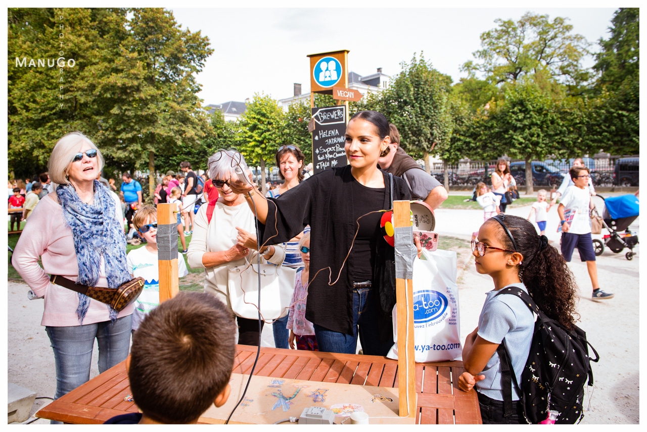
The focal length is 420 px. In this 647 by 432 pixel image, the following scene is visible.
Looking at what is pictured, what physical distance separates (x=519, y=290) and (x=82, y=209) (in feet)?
7.51

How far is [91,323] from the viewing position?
2.35 meters

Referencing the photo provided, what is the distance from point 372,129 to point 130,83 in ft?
77.0

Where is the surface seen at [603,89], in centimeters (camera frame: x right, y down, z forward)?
(1705, -769, 2534)

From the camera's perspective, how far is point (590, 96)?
3084 cm

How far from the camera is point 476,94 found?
41.9 m

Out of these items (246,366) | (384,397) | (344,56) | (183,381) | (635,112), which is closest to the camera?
(183,381)

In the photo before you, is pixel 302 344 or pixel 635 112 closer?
pixel 302 344

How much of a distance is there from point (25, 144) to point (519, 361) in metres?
26.8

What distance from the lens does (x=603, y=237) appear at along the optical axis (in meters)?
7.90

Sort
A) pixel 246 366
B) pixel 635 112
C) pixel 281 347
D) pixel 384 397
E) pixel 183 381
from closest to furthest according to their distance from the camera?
pixel 183 381 → pixel 384 397 → pixel 246 366 → pixel 281 347 → pixel 635 112

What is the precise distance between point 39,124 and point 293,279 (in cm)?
2602

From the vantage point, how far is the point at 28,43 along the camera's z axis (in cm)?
1869

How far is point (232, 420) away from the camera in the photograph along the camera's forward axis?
5.10 ft

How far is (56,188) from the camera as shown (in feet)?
7.42

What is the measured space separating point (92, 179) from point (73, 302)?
69cm

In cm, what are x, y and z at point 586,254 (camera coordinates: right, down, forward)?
(347, 51, 549)

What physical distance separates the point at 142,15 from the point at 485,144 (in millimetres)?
22037

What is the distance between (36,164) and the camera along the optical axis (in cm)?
2928

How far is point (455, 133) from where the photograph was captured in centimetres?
2803

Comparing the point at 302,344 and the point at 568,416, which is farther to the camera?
the point at 302,344

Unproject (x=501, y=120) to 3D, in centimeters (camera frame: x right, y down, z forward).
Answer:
(1089, -587, 2550)

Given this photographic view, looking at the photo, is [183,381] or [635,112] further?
[635,112]
